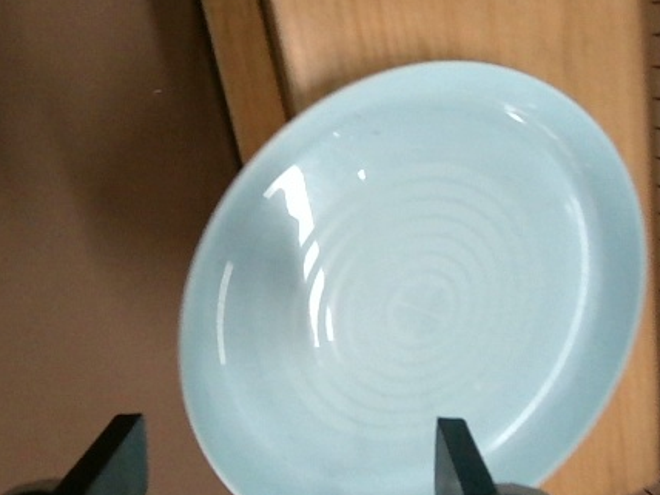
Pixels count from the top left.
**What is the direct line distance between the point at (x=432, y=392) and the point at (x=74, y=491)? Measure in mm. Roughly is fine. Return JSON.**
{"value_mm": 150}

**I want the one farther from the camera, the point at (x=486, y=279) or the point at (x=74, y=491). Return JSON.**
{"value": "point at (x=486, y=279)"}

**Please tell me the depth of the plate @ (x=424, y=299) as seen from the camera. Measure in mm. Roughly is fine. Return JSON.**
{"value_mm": 226}

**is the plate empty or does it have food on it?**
it's empty

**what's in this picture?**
a shiny pale blue round plate with faint rings sits over a light wooden surface next to a brown area, with dark gripper fingers at the bottom edge.

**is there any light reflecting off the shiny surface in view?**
yes, there are bright white reflections on it.

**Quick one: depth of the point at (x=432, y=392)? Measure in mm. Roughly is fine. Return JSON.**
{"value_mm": 238}

